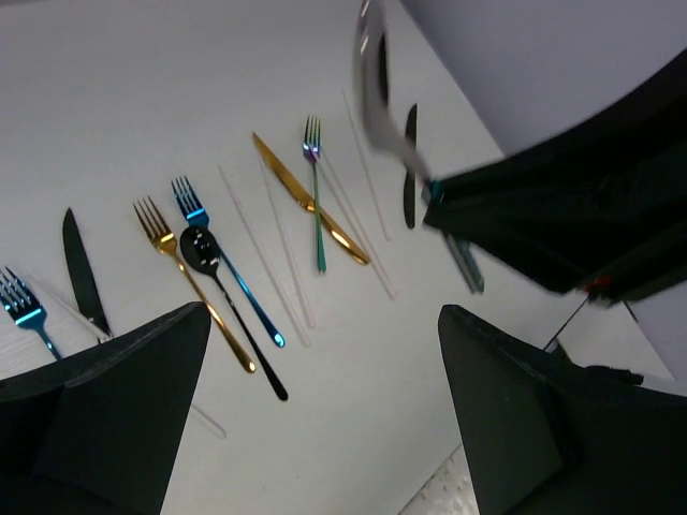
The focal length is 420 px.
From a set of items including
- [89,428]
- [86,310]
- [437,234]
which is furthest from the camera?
[437,234]

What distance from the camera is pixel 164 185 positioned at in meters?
0.46

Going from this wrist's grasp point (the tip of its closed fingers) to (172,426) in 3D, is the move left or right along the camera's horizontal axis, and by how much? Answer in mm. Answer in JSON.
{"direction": "left", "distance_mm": 43}

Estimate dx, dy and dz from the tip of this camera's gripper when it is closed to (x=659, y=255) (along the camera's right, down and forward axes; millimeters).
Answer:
(135, -20, 18)

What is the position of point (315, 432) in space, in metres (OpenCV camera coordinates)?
(-0.026, 0.181, 0.447)

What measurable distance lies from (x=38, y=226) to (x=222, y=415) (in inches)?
9.99

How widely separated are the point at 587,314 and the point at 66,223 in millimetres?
730

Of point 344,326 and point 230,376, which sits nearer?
point 230,376

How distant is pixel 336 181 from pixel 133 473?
0.48 meters

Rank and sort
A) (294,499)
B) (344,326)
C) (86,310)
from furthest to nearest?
(344,326), (294,499), (86,310)

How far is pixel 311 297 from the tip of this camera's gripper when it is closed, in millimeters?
343

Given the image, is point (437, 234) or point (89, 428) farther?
point (437, 234)

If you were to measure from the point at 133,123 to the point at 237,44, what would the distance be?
0.18 meters

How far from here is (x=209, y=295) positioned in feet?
1.46

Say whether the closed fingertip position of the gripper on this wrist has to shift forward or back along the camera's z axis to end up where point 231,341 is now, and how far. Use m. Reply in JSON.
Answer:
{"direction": "forward", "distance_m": 0.288}

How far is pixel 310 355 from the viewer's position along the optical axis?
18.52 inches

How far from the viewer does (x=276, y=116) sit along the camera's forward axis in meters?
0.54

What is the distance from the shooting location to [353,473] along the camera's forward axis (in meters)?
0.45

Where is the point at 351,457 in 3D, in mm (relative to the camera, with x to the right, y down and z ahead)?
(13, 211, 456)

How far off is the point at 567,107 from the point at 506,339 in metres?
0.67

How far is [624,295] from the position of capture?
7.36 inches

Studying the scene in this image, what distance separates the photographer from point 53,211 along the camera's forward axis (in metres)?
0.40

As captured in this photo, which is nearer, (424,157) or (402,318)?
(402,318)

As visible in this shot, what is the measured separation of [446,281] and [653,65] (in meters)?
0.39

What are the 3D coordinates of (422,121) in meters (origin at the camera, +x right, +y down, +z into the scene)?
(0.129, -0.220, 0.649)

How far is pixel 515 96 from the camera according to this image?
2.263 ft

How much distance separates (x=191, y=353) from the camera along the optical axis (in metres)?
0.14
